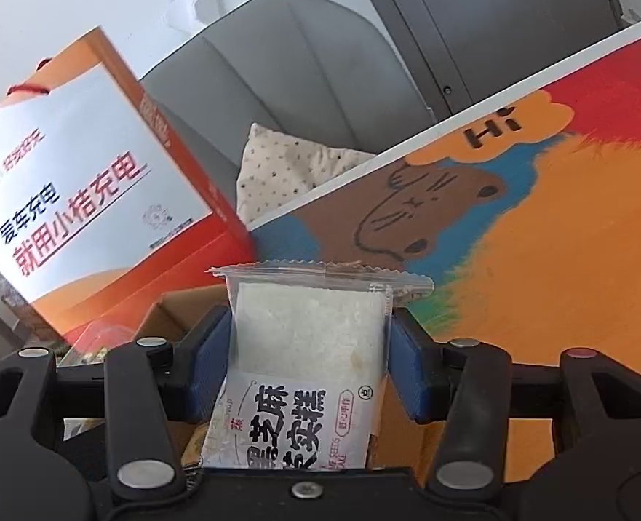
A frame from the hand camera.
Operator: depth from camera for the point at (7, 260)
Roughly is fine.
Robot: Roughly 17 inches.
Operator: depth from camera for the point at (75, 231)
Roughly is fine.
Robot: Roughly 17 inches.
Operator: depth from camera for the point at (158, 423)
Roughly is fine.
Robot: Roughly 3 inches.
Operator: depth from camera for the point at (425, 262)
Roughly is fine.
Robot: Roughly 16 inches.
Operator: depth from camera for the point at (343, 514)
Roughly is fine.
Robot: Roughly 2 inches.
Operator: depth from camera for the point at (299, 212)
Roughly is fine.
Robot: Roughly 22 inches.
